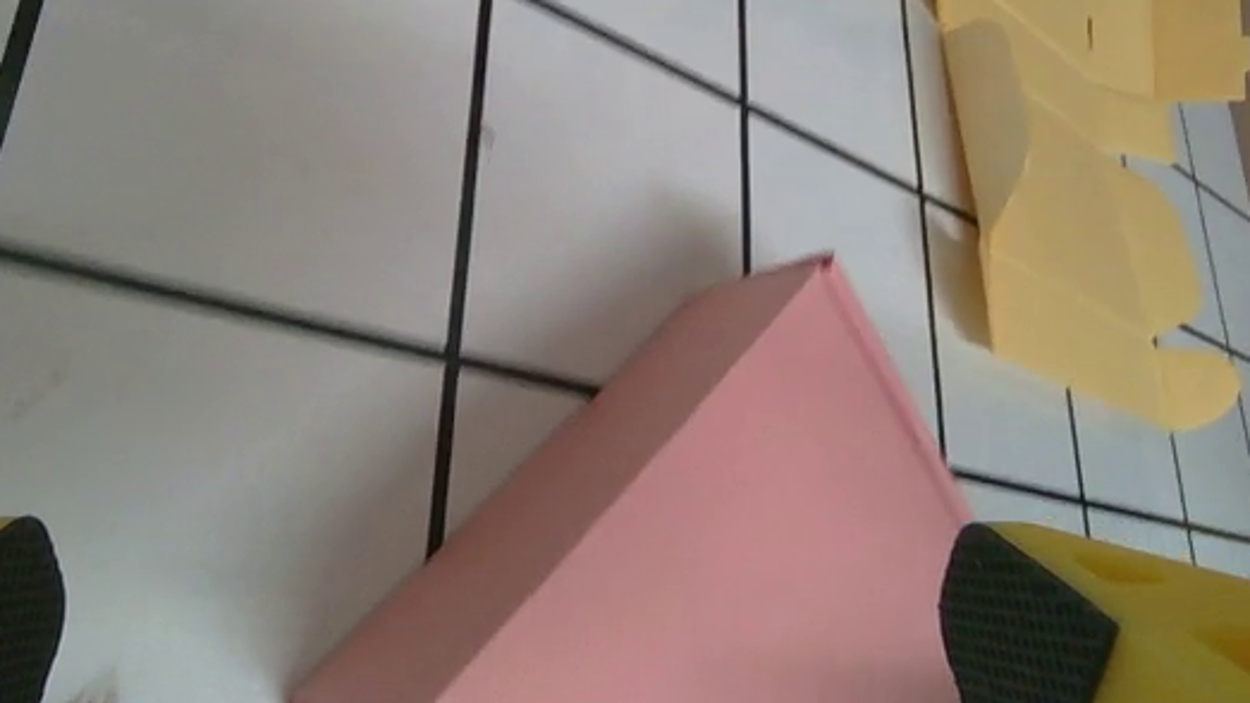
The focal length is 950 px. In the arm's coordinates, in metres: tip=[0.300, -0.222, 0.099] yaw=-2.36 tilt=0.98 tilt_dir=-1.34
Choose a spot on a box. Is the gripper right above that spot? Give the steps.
Box: pixel (708, 575)
Where the gripper would land: (168, 551)
Offset right in the picture ≈ 0.090 m
Offset up in the picture ≈ -0.005 m
Picture right, in the arm's axes = (cos(yaw), sin(yaw)) = (cos(-2.36), sin(-2.36)) = (-0.710, -0.704)
Picture up, in the arm's axes = (-sin(yaw), cos(yaw)) = (0.704, -0.710)
Move = offset right · picture right + offset up · picture up = 0.090 · (-0.710, -0.704) + (-0.005) · (0.704, -0.710) = (-0.067, -0.060) m
Target = tip + move = (0.300, -0.222) + (-0.067, -0.060) = (0.233, -0.282) m
Length of the move = √((-0.067)² + (-0.060)²) = 0.090 m
Lined up (within 0.02 m)? 0.090 ≥ 0.02, so no
